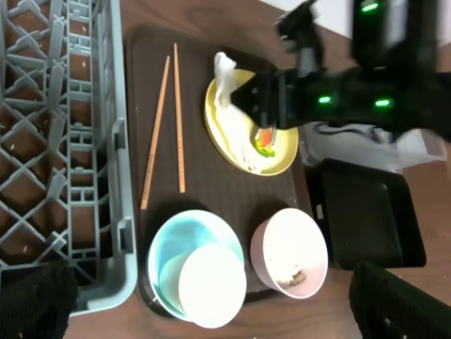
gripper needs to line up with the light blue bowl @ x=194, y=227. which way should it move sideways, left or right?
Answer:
Left
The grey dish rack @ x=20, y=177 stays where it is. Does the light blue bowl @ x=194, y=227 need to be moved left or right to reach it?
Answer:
Left
